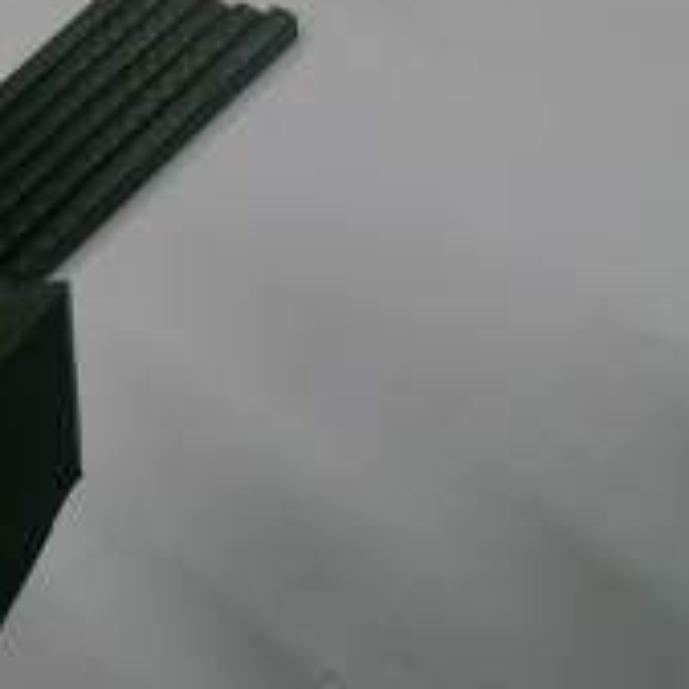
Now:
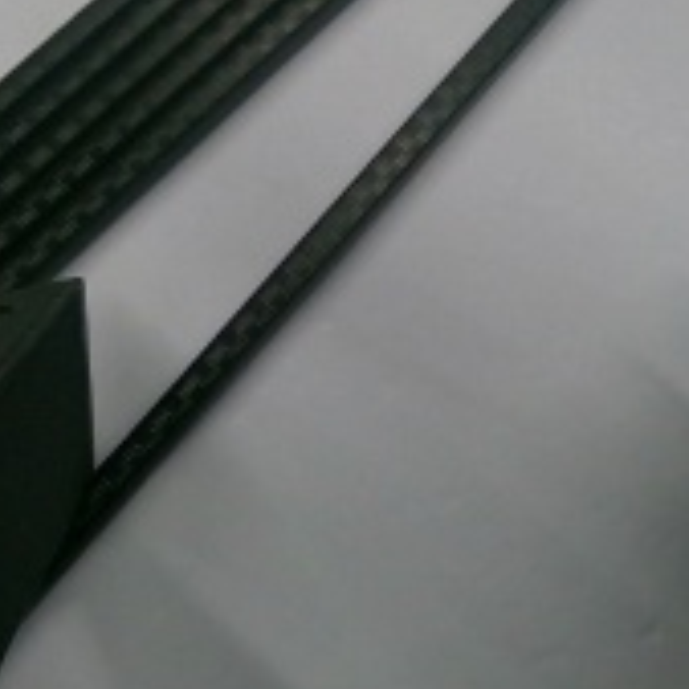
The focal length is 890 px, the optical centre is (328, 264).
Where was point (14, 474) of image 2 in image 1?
on the gripper
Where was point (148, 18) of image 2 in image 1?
out of view
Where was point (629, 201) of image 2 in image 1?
[80, 619]
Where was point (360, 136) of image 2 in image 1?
out of view
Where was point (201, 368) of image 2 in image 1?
out of view
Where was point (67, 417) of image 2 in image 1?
on the gripper
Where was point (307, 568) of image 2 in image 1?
out of view
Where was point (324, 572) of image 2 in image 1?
out of view
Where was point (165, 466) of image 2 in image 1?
out of view
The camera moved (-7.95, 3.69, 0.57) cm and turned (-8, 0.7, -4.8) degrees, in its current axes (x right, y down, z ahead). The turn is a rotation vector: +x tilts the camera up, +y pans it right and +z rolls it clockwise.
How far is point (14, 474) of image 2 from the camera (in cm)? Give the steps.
Match in image 1: it moves with the camera, so can't triangulate
Depth ≈ 7.2 cm
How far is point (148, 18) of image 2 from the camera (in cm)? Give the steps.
Match in image 1: out of view, so can't triangulate
Depth ≈ 12.9 cm
